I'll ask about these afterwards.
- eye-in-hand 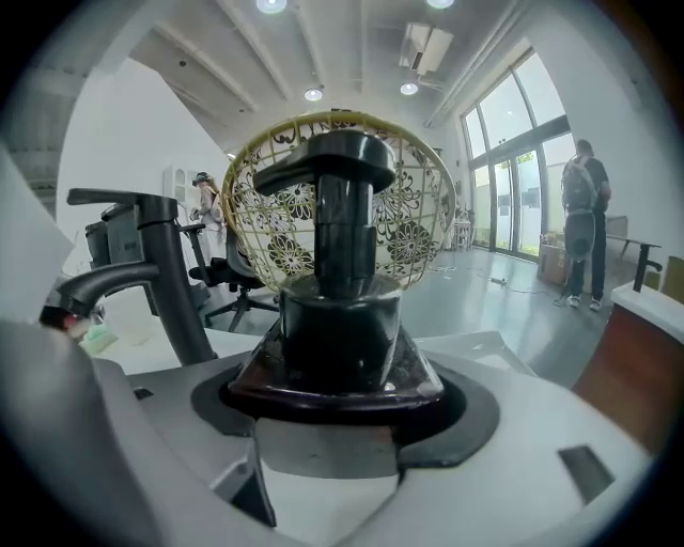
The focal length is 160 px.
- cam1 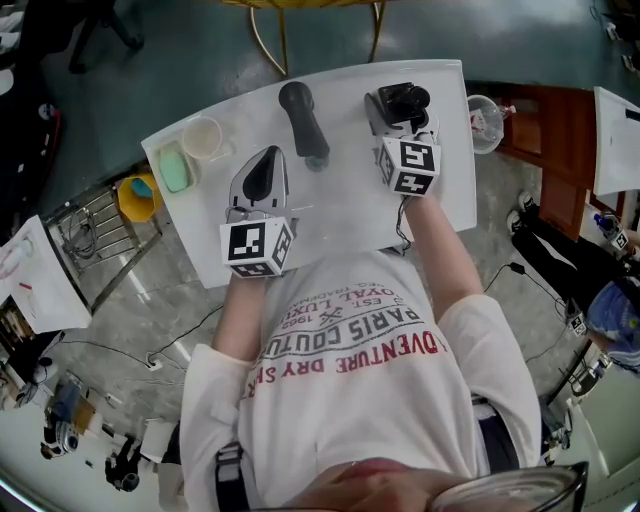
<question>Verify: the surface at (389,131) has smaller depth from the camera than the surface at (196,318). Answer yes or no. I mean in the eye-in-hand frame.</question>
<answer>No.</answer>
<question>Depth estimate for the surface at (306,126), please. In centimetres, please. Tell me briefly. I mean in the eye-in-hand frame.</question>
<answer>Roughly 15.8 cm from the viewpoint.</answer>
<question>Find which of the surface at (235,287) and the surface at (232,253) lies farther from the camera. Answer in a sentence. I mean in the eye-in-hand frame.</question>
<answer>The more distant is the surface at (235,287).</answer>
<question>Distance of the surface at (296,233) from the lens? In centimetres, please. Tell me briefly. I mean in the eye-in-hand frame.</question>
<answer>Depth: 24.5 cm.</answer>
